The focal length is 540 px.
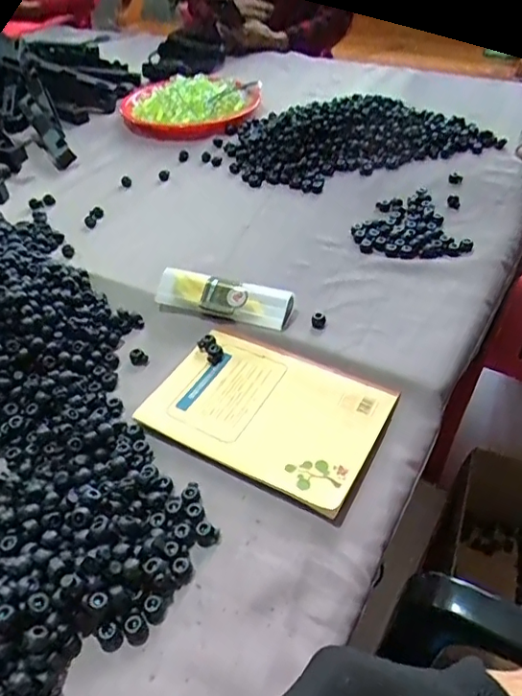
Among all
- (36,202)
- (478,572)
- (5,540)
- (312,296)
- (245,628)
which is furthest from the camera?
(478,572)

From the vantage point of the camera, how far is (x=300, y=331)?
578 mm

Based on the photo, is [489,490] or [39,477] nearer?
[39,477]

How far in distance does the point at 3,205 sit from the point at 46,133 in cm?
20.0

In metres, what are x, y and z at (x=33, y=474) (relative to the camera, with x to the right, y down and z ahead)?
(-0.196, 0.108, 0.468)

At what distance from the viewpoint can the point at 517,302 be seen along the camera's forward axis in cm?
75.1

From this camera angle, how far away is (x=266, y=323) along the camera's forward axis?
0.579m

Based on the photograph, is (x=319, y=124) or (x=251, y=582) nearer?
(x=251, y=582)

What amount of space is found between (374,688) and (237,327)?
0.420 m

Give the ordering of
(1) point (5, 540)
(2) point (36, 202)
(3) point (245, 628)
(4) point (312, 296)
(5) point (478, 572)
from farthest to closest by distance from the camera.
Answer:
(5) point (478, 572), (2) point (36, 202), (4) point (312, 296), (1) point (5, 540), (3) point (245, 628)

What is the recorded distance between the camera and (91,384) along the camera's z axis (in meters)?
0.546

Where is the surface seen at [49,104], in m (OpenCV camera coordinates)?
(-0.399, -0.461, 1.028)

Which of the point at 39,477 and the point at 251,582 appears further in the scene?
the point at 39,477

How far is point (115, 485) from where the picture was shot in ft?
1.467

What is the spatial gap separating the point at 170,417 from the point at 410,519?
55.6cm

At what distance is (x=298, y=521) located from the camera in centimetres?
43.7

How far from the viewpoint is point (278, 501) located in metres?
0.449

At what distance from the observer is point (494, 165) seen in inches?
32.20

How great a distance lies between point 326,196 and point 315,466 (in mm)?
465

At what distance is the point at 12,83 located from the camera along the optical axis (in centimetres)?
106.6

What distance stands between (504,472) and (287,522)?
1.827ft

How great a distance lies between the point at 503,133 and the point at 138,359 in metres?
0.656

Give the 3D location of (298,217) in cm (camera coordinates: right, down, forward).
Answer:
(5.3, -18.2, 75.6)
